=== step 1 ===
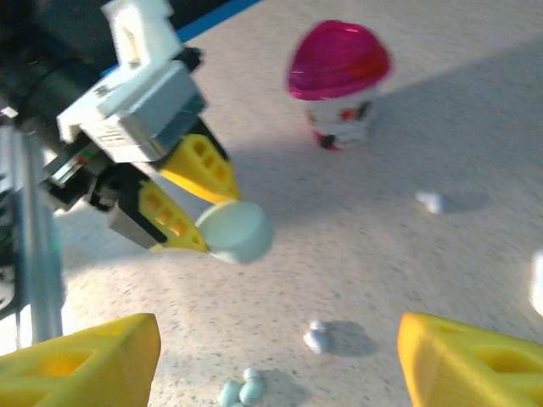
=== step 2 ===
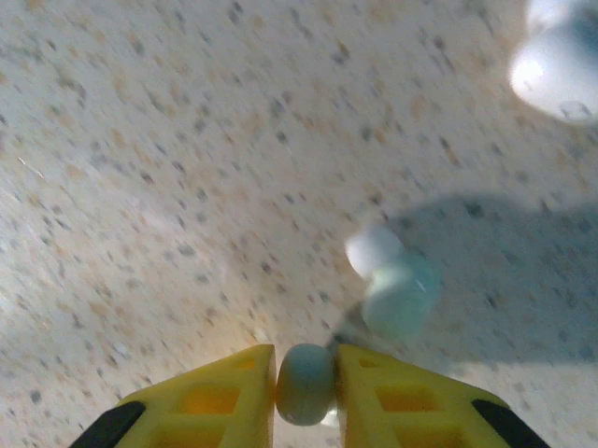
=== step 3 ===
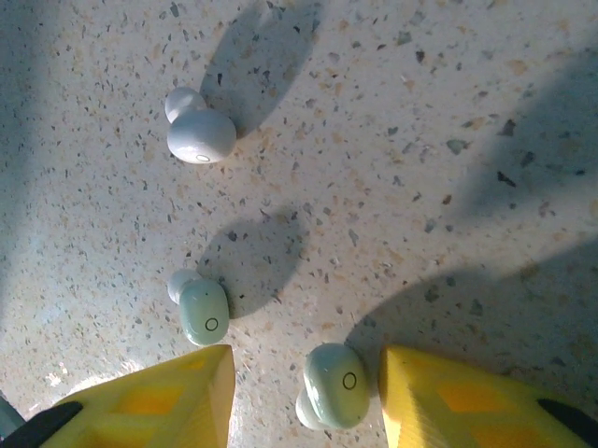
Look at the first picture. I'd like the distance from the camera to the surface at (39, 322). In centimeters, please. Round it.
roughly 36 centimetres
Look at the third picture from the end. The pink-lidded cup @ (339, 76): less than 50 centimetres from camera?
yes
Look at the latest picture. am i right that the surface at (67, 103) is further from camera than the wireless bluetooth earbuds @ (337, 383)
yes
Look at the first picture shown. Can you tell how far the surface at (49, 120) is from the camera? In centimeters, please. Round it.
roughly 18 centimetres
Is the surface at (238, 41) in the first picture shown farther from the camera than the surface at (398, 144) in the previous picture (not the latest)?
yes
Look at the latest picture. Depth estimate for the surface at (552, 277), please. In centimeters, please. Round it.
roughly 7 centimetres
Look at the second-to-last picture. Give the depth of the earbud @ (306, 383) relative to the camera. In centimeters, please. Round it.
roughly 8 centimetres
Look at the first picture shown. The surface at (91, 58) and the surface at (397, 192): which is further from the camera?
the surface at (91, 58)
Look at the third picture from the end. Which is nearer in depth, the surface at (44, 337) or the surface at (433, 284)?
the surface at (433, 284)
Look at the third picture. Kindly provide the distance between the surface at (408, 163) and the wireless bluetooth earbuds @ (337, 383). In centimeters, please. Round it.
roughly 6 centimetres
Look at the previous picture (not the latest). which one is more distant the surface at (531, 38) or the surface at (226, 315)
the surface at (226, 315)
